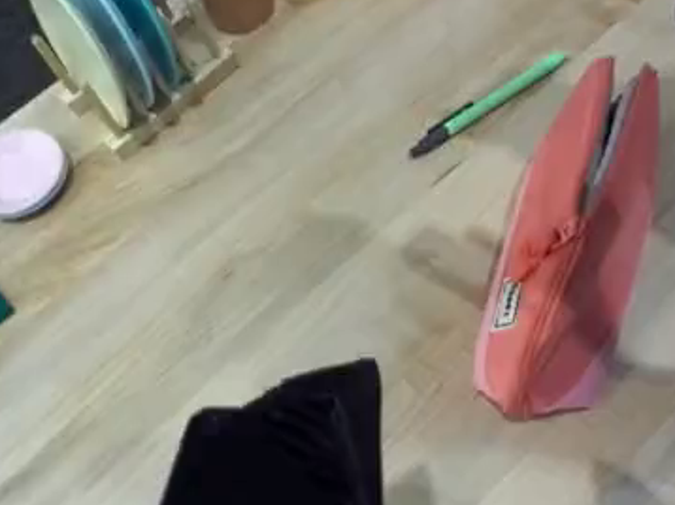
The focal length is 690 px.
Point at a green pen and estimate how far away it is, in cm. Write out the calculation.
Location: (472, 112)
Opposite edges: (410, 152), (564, 53)
Size in pixels = sqrt((564 - 410)**2 + (152 - 53)**2) = 183 px
Actual size ~ 14.3 cm
Distance = focal length * actual size / size in pixels = 690 * 14.3 / 183 = 53.9 cm
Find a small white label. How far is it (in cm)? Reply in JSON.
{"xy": [510, 291], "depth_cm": 41.0}
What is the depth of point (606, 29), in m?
0.540
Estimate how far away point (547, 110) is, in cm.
51.8
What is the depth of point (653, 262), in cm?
46.2
